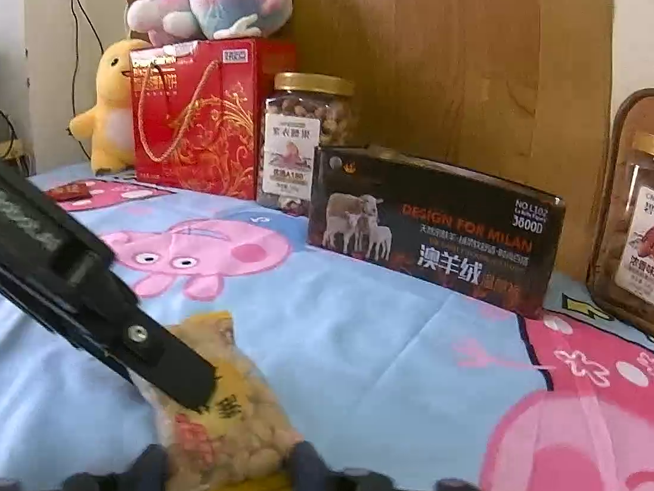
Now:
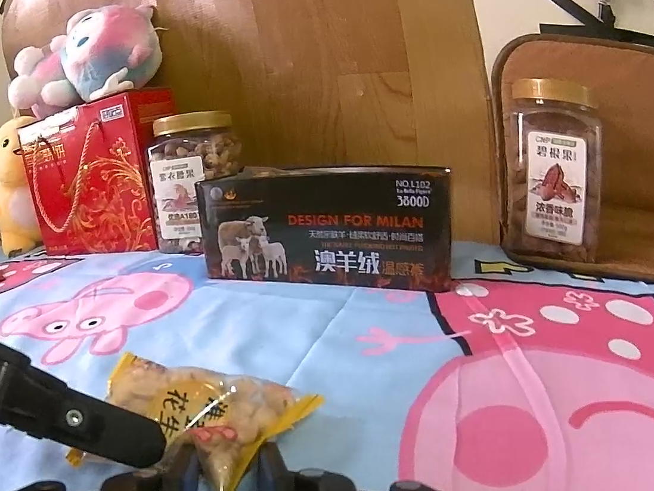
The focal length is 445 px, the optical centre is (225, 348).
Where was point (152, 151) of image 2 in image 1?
[270, 103]
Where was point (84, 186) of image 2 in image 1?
[191, 121]
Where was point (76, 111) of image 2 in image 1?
[196, 45]
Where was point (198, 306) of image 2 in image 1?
[297, 271]
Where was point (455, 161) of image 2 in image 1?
[563, 191]
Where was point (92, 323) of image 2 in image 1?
[186, 262]
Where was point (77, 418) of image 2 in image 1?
moved
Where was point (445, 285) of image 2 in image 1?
[535, 313]
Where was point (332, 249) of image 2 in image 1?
[438, 248]
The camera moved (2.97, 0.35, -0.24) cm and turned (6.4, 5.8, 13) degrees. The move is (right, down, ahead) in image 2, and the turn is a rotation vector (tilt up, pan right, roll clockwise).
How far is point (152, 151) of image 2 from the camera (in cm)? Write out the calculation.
Same point in image 1: (270, 103)
Lens distortion: too large to triangulate
Depth ≈ 44.4 cm
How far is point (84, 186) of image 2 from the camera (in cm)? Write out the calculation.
Same point in image 1: (191, 121)
Lens distortion: too large to triangulate
Depth ≈ 51.0 cm
